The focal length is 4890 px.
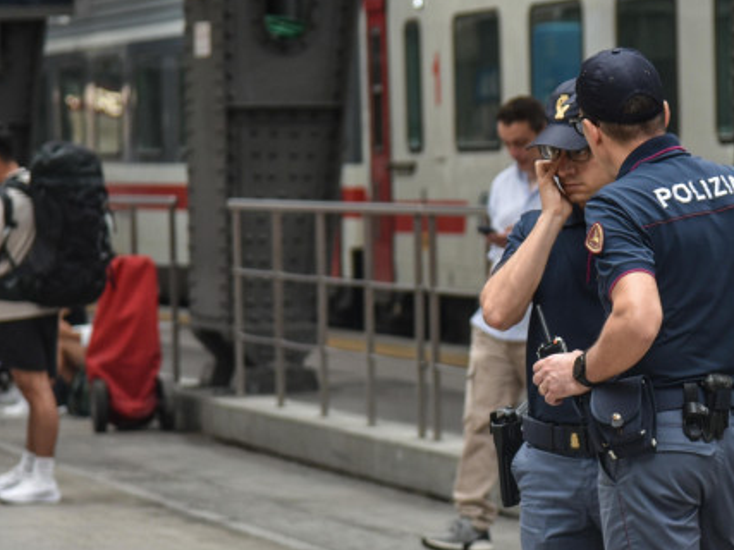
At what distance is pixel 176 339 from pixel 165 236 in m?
21.7

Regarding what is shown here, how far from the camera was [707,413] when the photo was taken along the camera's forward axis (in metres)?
9.56

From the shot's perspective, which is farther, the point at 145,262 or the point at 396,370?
the point at 396,370

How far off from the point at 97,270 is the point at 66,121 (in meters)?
34.8

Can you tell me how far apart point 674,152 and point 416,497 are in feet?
42.1

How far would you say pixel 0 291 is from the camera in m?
21.8

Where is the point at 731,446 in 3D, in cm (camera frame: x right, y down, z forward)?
(73, 34, 975)

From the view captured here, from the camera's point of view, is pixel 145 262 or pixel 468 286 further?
pixel 468 286

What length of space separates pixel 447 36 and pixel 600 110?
29127mm

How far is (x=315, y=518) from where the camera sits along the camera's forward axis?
21342 millimetres

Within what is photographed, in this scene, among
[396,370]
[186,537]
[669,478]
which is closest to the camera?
[669,478]

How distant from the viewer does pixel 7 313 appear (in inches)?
860

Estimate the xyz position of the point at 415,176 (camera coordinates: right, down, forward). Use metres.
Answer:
(0.40, -0.81, 40.16)

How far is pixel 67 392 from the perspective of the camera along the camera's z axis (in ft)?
100

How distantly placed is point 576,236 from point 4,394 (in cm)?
2216

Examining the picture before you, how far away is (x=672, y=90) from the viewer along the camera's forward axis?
32.6m

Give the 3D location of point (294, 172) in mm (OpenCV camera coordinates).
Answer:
(-409, -580, 27742)

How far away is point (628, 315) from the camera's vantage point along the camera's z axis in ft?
30.7

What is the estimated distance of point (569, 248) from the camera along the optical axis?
10098mm

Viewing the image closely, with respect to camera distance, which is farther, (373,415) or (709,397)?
(373,415)

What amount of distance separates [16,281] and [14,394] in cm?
998

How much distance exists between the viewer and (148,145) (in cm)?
5106

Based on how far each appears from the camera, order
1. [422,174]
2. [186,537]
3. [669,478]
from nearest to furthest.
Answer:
1. [669,478]
2. [186,537]
3. [422,174]
